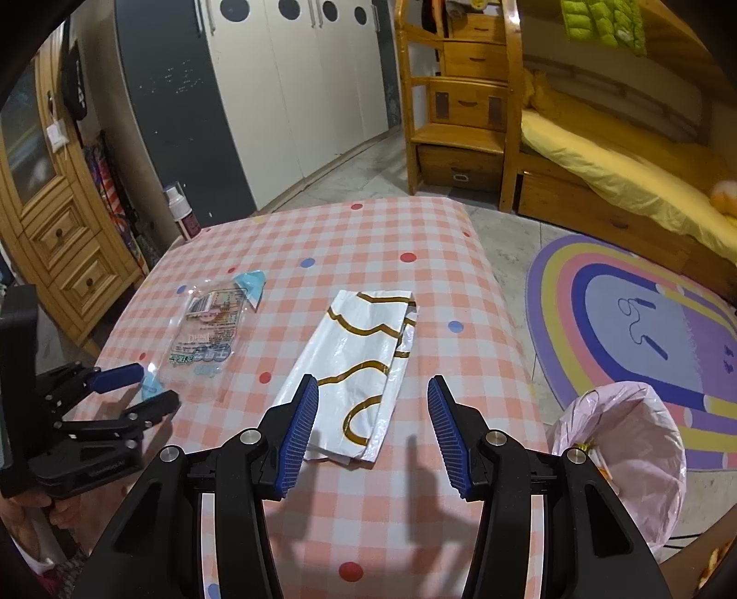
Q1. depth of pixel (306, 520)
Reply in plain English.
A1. About 0.123 m from the camera.

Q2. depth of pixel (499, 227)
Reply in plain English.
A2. About 1.010 m from the camera.

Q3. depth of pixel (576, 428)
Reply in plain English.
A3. About 0.252 m from the camera.

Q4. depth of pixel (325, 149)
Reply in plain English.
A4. About 1.502 m from the camera.

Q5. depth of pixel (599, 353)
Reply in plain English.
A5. About 0.593 m from the camera.

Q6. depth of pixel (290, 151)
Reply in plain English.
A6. About 1.269 m from the camera.

